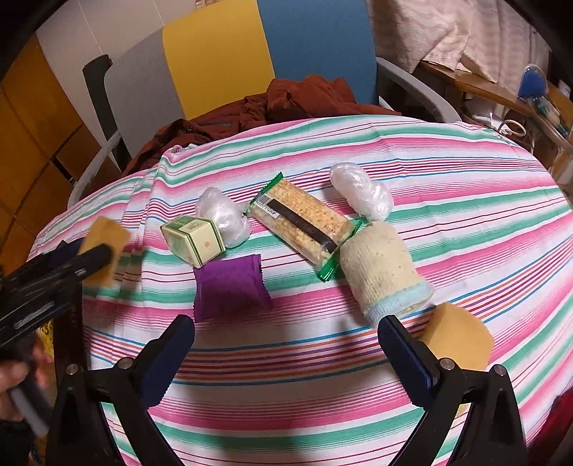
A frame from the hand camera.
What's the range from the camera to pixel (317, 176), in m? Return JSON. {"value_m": 0.243}
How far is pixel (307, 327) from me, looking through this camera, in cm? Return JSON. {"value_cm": 16.7}
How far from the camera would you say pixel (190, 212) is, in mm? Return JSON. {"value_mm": 252}
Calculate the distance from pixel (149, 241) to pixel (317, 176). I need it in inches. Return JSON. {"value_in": 8.3}
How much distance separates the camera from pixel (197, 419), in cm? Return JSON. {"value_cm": 13.5}
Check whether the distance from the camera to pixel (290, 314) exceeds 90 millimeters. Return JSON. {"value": true}
